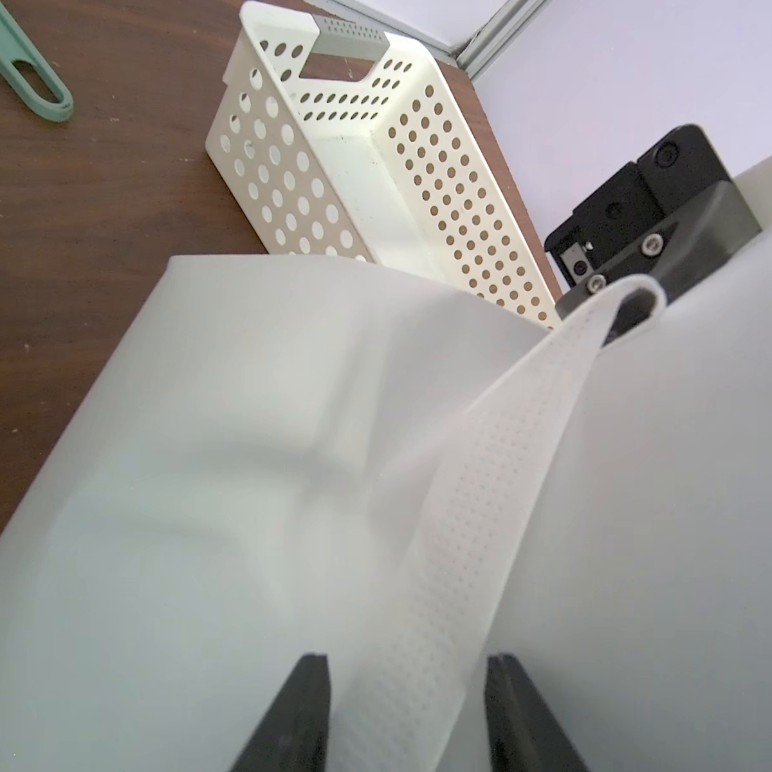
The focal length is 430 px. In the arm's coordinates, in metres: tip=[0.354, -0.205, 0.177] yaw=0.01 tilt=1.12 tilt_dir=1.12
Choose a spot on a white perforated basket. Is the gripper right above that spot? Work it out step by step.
White perforated basket: at (270, 174)
Spot straight below the gripper: (408, 666)
Gap right in the image ≈ -0.019 m
Gap up in the image ≈ 0.245 m
Image right, in the arm's axes = (cos(yaw), sin(yaw)) = (cos(0.01), sin(0.01)) = (1.000, 0.010)
Image up, in the arm's axes = (-sin(yaw), cos(yaw)) = (-0.010, 1.000)
Move = gap right × image right + gap up × image up = -0.019 × (1.000, 0.010) + 0.245 × (-0.010, 1.000) = (-0.021, 0.245) m
Goal = tip + move = (0.354, -0.205) + (-0.021, 0.245) = (0.333, 0.040) m
Length of the move = √((-0.021)² + 0.245²) = 0.246 m
Lined up (within 0.02 m)? 0.246 ≥ 0.02, so no
